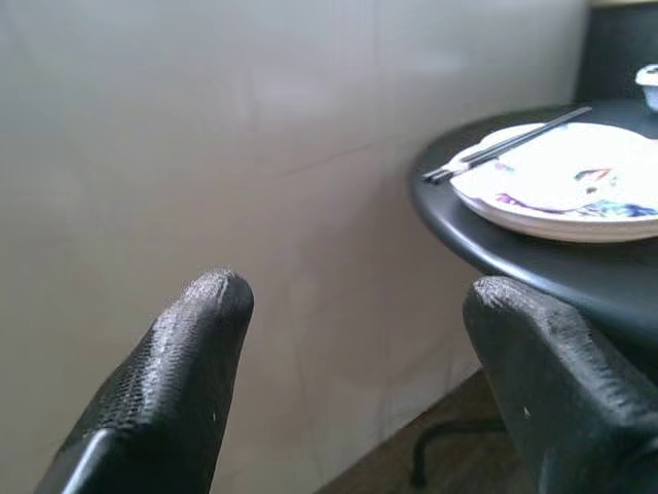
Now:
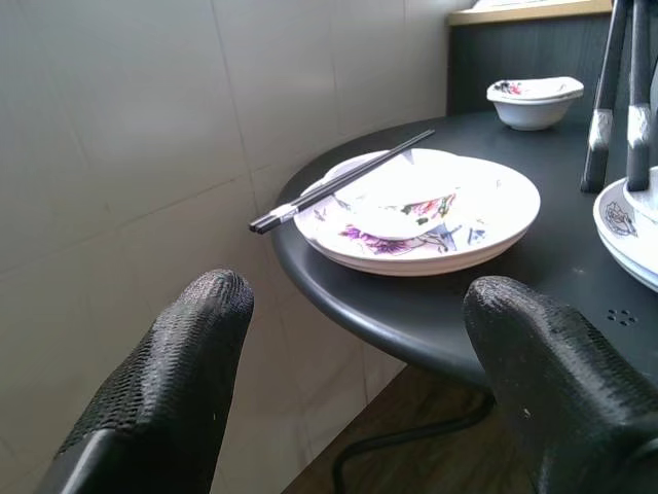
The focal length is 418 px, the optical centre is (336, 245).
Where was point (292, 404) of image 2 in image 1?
[381, 377]
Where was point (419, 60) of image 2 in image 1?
[553, 43]
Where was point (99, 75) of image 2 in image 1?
[272, 34]
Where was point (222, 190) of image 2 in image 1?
[356, 156]
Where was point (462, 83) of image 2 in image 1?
[595, 71]
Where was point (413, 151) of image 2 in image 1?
[571, 126]
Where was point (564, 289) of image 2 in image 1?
out of view
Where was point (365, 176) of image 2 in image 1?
[525, 144]
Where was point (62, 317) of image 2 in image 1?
[210, 255]
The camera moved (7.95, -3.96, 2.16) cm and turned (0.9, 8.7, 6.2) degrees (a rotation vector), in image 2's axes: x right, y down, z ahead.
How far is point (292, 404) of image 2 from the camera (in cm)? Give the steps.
In image 1: (381, 377)
Lens distortion: small
Without the rotation = (381, 377) rotated by (-0.9, -8.7, -6.2) degrees = (332, 381)
Disparity in x = 332 - 292 = 40 px
Pixels from centre = 332 - 336 = -4 px
Depth = (focal length · move right - pixels from centre · move ahead) / disparity = (418 · 7.95 - (-4) · 2.16) / 40 = (3323.1 - (-8.64)) / 40 = 3331.74 / 40 = 83.3 cm
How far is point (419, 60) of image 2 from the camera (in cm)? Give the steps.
In image 1: (553, 43)
Lens distortion: small
Without the rotation = (553, 43) rotated by (-0.9, -8.7, -6.2) degrees = (456, 45)
Disparity in x = 456 - 419 = 37 px
Pixels from centre = 456 - 336 = 120 px
Depth = (focal length · move right - pixels from centre · move ahead) / disparity = (418 · 7.95 - 120 · 2.16) / 37 = (3323.1 - 259.2) / 37 = 3063.9 / 37 = 82.8 cm
